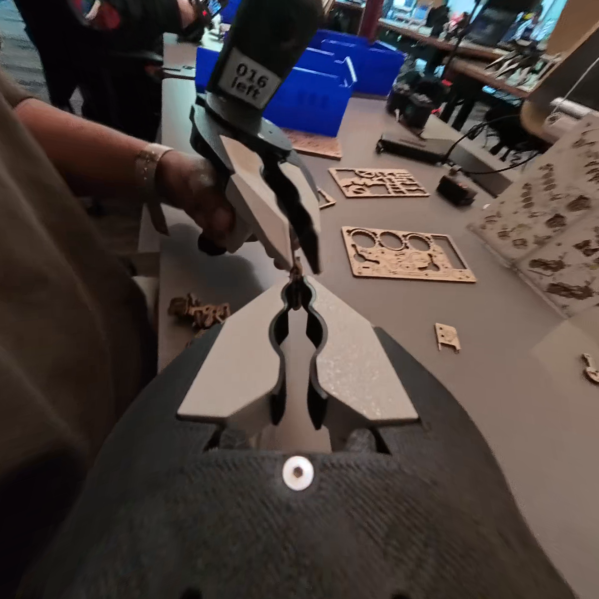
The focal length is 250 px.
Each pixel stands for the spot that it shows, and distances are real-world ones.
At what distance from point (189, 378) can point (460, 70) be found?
2541mm

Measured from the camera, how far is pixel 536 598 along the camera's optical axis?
0.120ft

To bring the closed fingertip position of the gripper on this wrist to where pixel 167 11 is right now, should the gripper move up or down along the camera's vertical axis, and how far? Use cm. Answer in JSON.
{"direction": "up", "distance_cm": 89.3}

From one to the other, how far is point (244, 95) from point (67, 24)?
100.4cm

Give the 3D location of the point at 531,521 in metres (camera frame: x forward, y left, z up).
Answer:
(0.175, -0.162, -0.154)

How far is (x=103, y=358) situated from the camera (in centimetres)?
18.4

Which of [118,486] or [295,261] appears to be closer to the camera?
[118,486]

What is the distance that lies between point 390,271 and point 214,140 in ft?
0.764

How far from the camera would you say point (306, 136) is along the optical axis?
51.0 centimetres

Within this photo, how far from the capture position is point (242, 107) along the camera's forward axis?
20.2 centimetres

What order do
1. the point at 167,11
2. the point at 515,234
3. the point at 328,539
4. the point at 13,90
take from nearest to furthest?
the point at 328,539, the point at 13,90, the point at 515,234, the point at 167,11

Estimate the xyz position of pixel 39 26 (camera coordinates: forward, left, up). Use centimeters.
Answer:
(71.6, 74.1, 77.9)

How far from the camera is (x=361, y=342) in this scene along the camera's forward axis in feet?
0.285

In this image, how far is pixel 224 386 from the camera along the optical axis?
0.235 feet

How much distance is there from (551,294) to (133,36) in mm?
1238

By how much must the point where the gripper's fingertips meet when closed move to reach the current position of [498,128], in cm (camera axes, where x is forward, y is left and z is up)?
(159.6, -138.6, 117.4)

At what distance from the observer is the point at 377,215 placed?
385 millimetres

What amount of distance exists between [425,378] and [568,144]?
16.29 inches

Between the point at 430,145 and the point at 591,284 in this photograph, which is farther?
the point at 430,145

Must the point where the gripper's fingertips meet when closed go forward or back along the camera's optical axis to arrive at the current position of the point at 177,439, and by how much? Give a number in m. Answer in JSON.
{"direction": "back", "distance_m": 0.093}

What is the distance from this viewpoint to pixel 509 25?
2028 millimetres

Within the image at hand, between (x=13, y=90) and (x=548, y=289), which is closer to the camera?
(x=13, y=90)

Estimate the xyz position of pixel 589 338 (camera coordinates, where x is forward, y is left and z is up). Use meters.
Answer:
(0.293, -0.337, -0.046)

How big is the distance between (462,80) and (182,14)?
192.0 centimetres

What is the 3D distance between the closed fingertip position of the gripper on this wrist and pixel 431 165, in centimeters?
54.4

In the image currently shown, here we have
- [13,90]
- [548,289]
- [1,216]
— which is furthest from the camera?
[548,289]

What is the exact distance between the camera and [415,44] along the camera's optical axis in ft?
6.834
